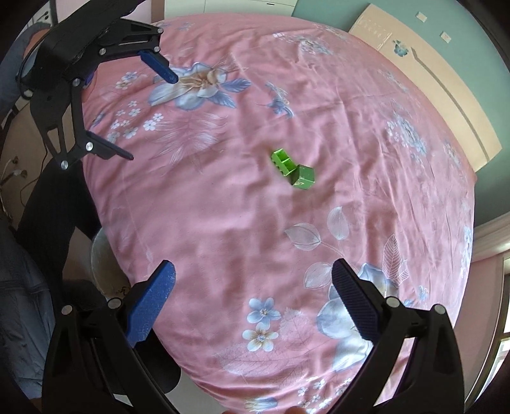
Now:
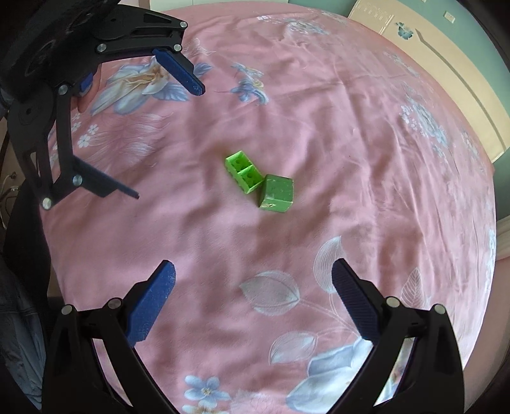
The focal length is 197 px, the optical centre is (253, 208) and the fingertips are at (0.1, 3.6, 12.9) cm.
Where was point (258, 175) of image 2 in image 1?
[293, 165]
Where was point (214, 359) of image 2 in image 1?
[270, 283]
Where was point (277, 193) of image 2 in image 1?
[305, 176]
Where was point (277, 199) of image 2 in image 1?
[306, 179]
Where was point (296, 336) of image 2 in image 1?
[320, 266]
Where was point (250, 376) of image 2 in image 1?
[293, 297]
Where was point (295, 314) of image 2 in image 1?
[318, 251]
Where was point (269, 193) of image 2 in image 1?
[301, 175]
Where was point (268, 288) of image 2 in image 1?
[302, 233]
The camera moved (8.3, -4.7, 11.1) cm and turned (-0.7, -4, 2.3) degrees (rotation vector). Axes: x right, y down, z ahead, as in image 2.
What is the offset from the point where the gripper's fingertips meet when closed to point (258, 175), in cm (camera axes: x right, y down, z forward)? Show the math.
Match in image 1: (293, 165)
Lens distortion: small
Corrected for the turn = (293, 165) rotated by (0.7, 4, -2.3) degrees = (306, 160)
Parallax in x = 306 − 258 = 48 px
Pixels from centre = 306 − 253 = 53 px
Depth = (focal length × move right − pixels from centre × move ahead) / parallax = (197 × 8.3 − 53 × 11.1) / 48 = (1635.1 − 588.3) / 48 = 1046.8 / 48 = 21.8 cm
Right of the camera = (x − centre x) × depth / focal length = (258 − 253) × 21.8 / 197 = 0.6 cm
Down from the camera = (y − centre y) × depth / focal length = (175 − 208) × 21.8 / 197 = -3.7 cm
Offset = (right, down, depth) − fingertips = (0.6, -3.7, 21.8) − (0.1, 3.6, 12.9) = (0.5, -7.3, 8.9) cm
Between the fingers? no
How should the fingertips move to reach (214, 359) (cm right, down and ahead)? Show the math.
Match in image 1: (270, 283)
Lens distortion: too large to triangulate
Depth ≈ 14.5 cm
Right of the camera ≈ -3.7 cm
Down from the camera ≈ 14.6 cm
Offset = (right, down, depth) − fingertips = (-3.7, 14.6, 14.5) − (0.1, 3.6, 12.9) = (-3.8, 11.0, 1.6) cm
Between the fingers? no
